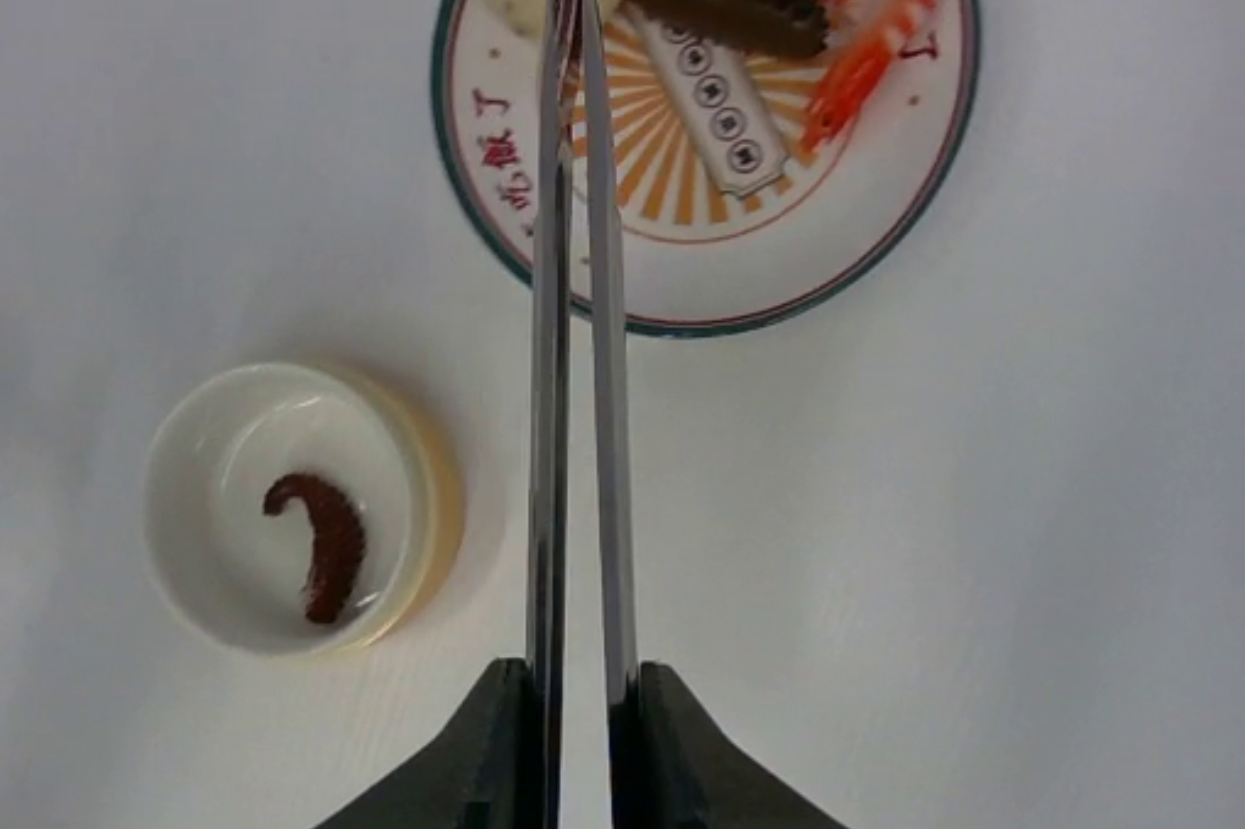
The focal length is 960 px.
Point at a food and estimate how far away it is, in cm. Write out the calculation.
Pixel: (336, 524)
Edges: (295, 472), (347, 601)
Size in pixels = √((347 − 295)² + (601 − 472)²) = 139 px
Physical size ≈ 5.6 cm
Distance = focal length × physical size / size in pixels = 960 × 5.6 / 139 = 38.7 cm
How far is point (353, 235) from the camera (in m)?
0.39
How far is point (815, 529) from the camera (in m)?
0.37
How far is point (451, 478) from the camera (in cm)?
38.0
